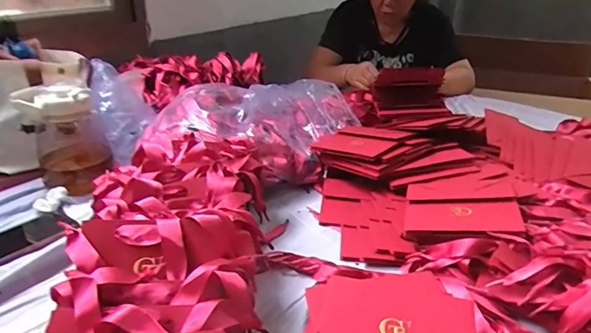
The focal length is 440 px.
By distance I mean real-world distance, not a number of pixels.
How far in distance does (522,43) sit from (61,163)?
2.256m

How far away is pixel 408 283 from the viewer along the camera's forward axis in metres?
0.454

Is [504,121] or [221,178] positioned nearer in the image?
[221,178]

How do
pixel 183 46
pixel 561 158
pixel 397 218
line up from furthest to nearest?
1. pixel 183 46
2. pixel 561 158
3. pixel 397 218

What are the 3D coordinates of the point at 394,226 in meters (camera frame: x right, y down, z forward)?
(0.138, 0.083, 0.611)

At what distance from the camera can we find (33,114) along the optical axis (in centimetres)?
71.3

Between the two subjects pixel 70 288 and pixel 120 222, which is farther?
pixel 120 222

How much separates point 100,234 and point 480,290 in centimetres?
40.9

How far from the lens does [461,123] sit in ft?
2.657

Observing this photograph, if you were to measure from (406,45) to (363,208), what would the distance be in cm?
97.1

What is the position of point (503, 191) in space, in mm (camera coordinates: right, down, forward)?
(280, 34, 592)

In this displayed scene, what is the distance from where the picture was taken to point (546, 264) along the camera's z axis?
46.0 cm

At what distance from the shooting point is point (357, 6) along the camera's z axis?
139.7 centimetres

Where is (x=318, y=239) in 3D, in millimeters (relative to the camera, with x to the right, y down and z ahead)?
(33, 104, 631)

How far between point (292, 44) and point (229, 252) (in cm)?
133.9

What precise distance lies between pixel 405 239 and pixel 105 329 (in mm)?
376

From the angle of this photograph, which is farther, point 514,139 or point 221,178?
point 514,139

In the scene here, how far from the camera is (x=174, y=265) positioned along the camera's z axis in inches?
16.51

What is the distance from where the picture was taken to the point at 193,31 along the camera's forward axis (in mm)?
1228

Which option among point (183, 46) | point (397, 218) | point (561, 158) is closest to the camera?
point (397, 218)

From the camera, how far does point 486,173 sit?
2.194ft

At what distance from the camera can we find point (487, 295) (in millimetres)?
483

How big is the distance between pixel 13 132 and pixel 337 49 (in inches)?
39.36
